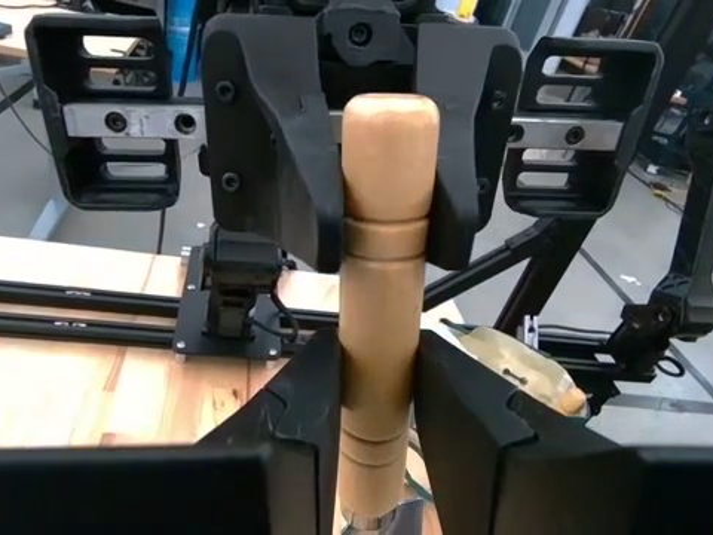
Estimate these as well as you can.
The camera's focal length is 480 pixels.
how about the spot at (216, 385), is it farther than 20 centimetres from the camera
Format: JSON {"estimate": true}
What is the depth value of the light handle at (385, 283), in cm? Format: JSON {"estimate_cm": 9.0}
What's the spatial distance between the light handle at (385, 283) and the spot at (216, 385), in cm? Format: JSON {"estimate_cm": 49.0}
